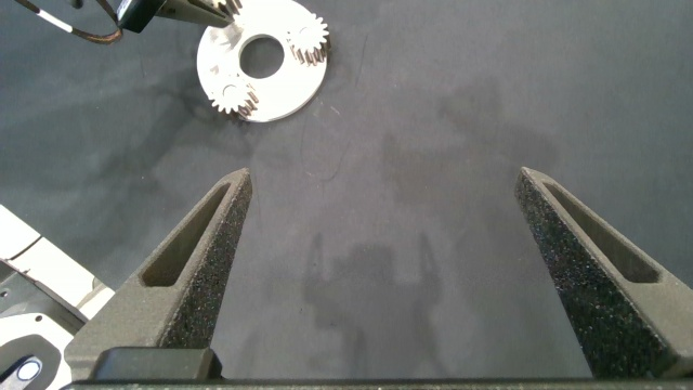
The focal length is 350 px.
Q1. Quick one: depth of the spot at pixel 85,189?
A1. About 36.9 centimeters.

Q2. Quick one: depth of the disc located at 288,92?
A2. About 36.1 centimeters.

Q3. Quick one: depth of the spot at pixel 628,63?
A3. About 35.2 centimeters.

Q4. Quick one: depth of the spot at pixel 576,210?
A4. About 10.0 centimeters.

Q5. Quick one: depth of the spot at pixel 117,241?
A5. About 36.0 centimeters.

Q6. Quick one: depth of the spot at pixel 402,73?
A6. About 36.4 centimeters.

Q7. Looking at this photo, what's the depth of the spot at pixel 273,251?
A7. Its depth is about 35.0 centimeters.

Q8. What's the distance from my viewpoint to the spot at pixel 410,94?
A8. 36.1 centimeters, roughly.

